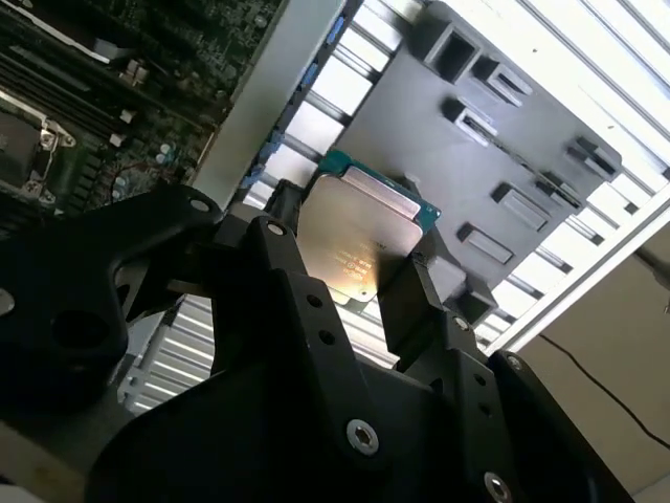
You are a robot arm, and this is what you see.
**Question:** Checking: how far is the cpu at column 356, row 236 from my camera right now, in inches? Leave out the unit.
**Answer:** 5.3

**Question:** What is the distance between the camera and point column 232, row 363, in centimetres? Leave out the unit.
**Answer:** 8.9

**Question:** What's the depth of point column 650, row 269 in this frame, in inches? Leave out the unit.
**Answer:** 23.4

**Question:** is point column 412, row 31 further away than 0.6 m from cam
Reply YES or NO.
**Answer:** NO.

